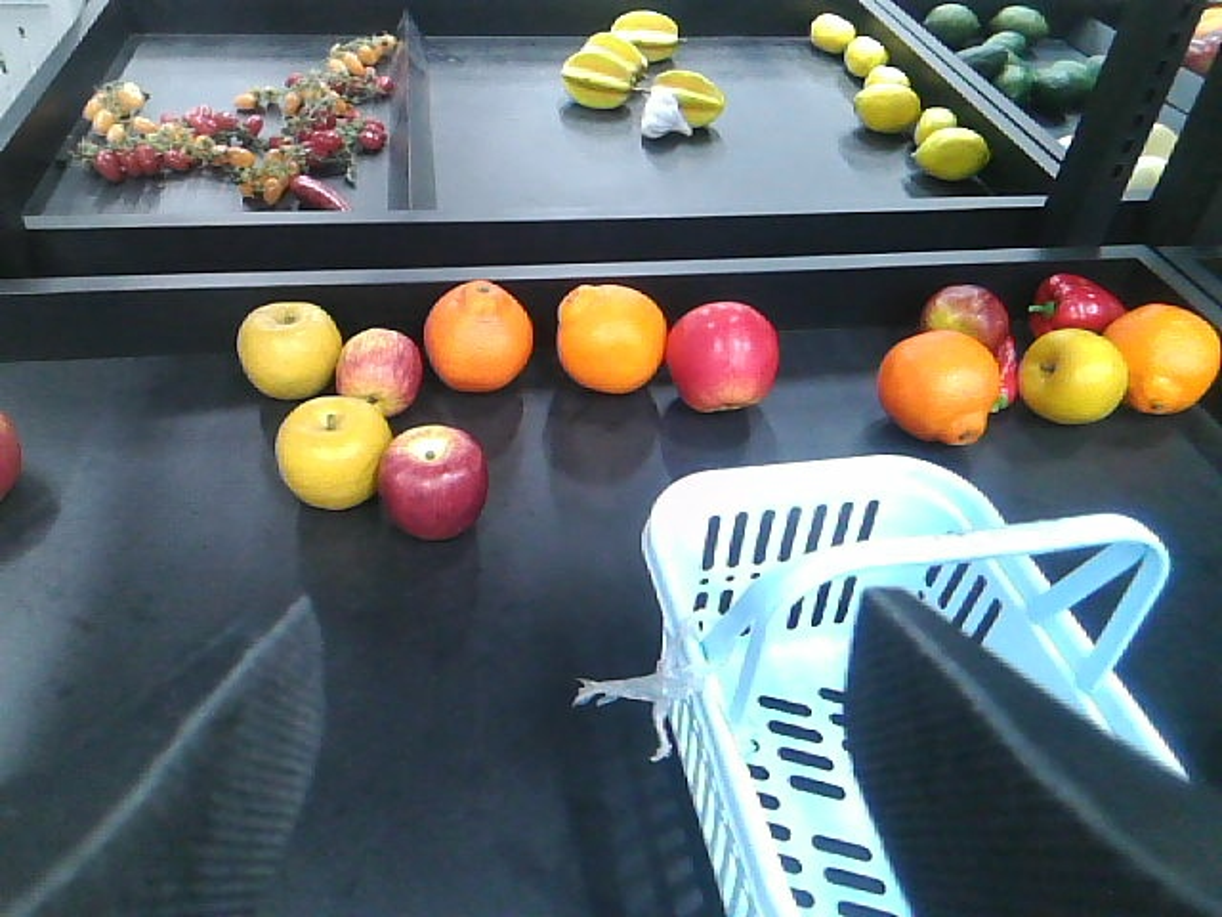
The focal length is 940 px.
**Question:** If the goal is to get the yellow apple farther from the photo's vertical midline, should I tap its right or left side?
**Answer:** Right.

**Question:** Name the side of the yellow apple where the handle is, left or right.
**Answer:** Right.

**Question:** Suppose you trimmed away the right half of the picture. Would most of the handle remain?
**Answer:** No.

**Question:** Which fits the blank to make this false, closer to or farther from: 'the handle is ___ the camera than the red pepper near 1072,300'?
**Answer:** Farther from.

